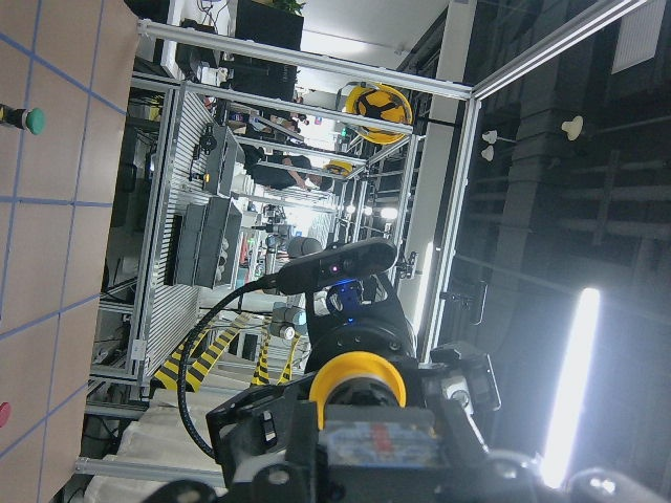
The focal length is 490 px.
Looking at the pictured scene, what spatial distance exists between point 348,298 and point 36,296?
2.797ft

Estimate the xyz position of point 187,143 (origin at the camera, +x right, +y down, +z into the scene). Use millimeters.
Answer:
(-630, -461, 2028)

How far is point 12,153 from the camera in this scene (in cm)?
78.3

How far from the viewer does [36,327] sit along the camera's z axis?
0.96 meters

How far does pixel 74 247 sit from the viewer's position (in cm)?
108.3

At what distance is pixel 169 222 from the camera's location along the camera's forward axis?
1.93 m

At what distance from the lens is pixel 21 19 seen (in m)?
0.75

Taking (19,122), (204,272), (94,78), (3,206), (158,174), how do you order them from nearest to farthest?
1. (19,122)
2. (3,206)
3. (94,78)
4. (158,174)
5. (204,272)

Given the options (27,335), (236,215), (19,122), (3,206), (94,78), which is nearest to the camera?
(19,122)

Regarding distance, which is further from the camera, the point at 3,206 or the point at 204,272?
the point at 204,272

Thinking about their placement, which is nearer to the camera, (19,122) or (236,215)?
(19,122)

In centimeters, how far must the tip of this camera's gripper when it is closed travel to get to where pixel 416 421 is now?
2.3

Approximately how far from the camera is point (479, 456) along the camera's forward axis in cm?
11.9

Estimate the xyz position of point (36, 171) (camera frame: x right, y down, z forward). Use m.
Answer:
(-0.539, -0.147, 0.864)

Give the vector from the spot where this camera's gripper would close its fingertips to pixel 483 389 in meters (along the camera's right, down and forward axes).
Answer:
(0.057, 0.007, 0.072)

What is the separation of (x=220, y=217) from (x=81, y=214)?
39.90 inches

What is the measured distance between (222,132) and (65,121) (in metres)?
1.53

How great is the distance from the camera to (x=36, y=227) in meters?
0.90

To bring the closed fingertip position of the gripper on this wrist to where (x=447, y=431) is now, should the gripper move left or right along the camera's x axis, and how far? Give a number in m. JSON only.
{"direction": "right", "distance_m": 0.018}

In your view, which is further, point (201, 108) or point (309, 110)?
point (201, 108)

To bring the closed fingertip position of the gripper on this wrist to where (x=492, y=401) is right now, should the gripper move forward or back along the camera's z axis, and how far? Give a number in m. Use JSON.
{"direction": "forward", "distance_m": 0.075}

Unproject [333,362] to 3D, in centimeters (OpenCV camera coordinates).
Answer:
(-0.2, 4.4, 19.6)

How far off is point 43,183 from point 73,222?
173mm

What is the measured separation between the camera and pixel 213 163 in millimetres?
2393

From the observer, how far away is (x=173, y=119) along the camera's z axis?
1.82 meters

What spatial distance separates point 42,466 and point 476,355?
1.20 meters

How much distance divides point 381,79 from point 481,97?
276 millimetres
